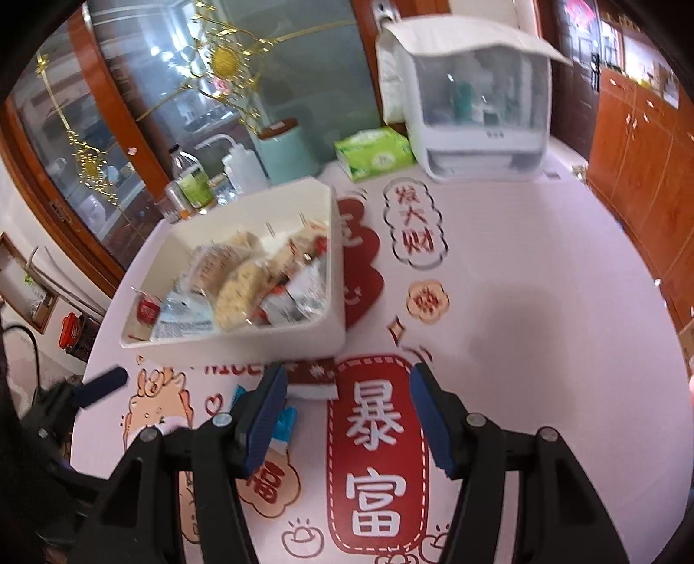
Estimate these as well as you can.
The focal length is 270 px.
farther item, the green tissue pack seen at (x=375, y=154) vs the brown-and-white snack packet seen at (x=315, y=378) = The green tissue pack.
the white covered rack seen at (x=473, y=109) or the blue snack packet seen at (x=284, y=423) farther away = The white covered rack.
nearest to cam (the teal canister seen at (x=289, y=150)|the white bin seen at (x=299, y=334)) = The white bin.
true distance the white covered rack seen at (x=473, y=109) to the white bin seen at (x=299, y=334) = 42 cm.
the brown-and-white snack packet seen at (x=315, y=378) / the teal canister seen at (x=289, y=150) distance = 43 cm.
